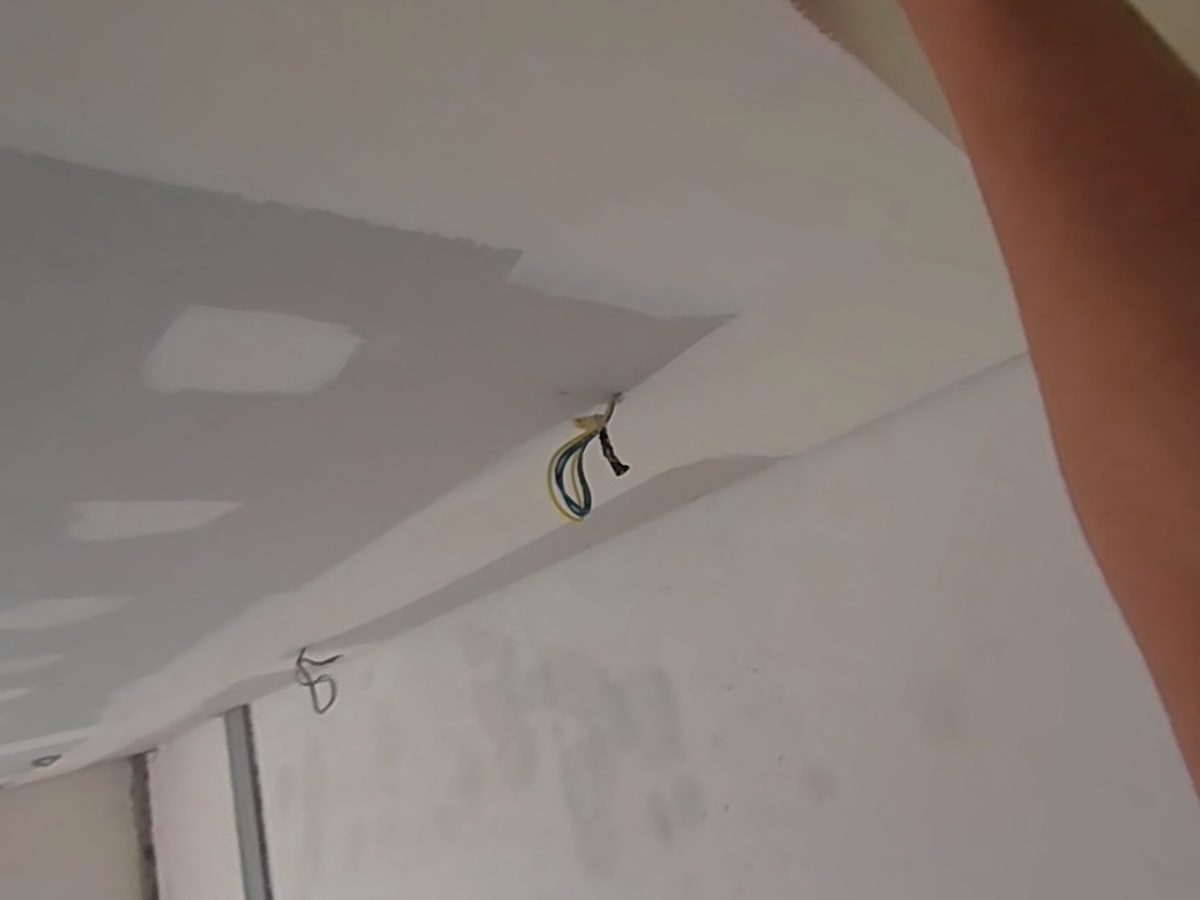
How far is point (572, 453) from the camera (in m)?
0.56
